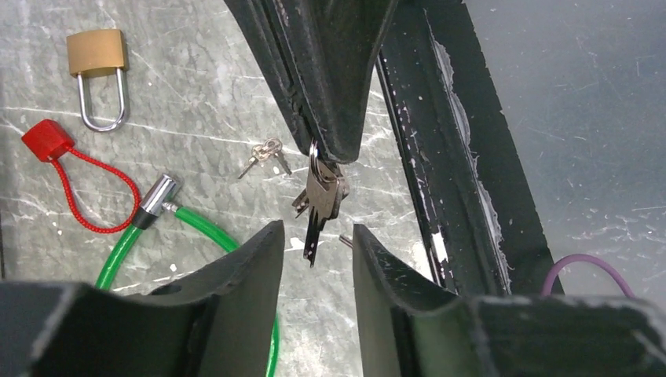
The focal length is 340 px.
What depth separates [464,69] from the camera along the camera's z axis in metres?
0.385

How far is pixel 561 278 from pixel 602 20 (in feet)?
1.036

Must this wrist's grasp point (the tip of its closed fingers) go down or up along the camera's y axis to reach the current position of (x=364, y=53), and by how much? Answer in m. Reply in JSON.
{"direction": "up", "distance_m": 0.055}

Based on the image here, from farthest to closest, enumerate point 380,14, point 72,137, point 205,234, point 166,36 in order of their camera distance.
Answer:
point 166,36
point 72,137
point 205,234
point 380,14

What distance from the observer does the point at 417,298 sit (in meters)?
0.071

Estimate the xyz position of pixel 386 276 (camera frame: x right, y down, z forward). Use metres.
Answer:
(0.014, 0.022, 0.087)

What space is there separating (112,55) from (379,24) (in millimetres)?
378

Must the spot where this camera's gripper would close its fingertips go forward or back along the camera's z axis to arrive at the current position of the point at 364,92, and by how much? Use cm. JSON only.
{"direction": "back", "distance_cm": 5.4}

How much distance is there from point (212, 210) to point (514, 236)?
316 mm

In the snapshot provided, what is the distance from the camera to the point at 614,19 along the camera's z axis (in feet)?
1.334

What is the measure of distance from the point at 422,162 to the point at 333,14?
1.003 feet

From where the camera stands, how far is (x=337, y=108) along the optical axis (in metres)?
0.085

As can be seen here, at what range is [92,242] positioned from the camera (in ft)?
1.118

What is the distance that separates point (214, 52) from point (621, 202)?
1.578ft

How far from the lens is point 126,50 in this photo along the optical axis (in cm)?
37.6

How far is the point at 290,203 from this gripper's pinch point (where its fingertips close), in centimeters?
21.0

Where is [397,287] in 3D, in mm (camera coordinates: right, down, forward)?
(15, 23, 79)

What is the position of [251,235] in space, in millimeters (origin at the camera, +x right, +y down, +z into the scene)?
(-83, 46, 348)

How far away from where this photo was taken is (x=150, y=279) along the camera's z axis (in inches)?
13.27

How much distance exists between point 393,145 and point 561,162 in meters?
0.186

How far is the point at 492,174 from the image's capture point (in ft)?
1.195

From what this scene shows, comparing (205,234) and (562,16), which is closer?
(205,234)

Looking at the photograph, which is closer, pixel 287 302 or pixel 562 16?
pixel 287 302

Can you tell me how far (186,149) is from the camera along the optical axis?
0.361m

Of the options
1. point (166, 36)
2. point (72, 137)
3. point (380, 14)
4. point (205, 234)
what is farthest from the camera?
point (166, 36)

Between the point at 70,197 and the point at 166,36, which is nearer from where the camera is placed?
the point at 70,197

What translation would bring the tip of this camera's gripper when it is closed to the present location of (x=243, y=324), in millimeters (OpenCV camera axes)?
(-16, 16, -66)
